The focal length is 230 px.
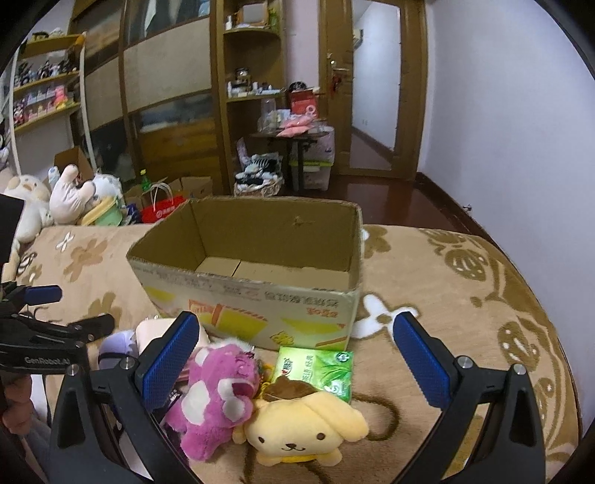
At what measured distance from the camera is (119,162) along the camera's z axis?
132.5cm

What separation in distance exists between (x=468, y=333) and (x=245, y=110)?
1522mm

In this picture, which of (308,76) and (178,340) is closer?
(178,340)

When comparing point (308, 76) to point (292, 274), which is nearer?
point (292, 274)

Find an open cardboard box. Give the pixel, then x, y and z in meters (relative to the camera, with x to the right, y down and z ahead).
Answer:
(260, 293), at (-0.028, 0.037, 0.178)

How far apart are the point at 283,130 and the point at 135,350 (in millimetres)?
1106

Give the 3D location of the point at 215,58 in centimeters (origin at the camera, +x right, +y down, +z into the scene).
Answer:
(-43.9, -102.2, 87.2)

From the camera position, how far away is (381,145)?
178.0 cm

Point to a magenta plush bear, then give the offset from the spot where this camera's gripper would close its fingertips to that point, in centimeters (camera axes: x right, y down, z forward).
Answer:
(219, 390), offset (-6.0, 7.3, 1.5)

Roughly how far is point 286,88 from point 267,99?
48.2 cm

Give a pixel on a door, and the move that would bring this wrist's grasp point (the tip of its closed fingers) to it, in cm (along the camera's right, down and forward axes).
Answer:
[372, 93], offset (62.3, -130.2, 137.5)

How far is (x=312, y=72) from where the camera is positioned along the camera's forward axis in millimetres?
1381

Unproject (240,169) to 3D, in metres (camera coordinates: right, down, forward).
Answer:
(-0.352, -0.491, 1.366)

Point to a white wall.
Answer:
(502,130)

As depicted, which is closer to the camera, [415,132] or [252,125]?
[252,125]

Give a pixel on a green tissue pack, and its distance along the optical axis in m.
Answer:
(316, 372), 0.188 m

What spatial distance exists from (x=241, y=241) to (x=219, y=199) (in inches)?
2.81

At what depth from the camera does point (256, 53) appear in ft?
3.43

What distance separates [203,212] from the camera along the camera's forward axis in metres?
0.32

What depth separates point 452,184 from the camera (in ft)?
4.57

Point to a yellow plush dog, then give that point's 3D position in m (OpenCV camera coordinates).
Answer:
[301, 431], at (0.004, 0.133, 0.126)

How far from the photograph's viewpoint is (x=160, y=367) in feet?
0.21

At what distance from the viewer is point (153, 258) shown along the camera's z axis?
0.25 metres
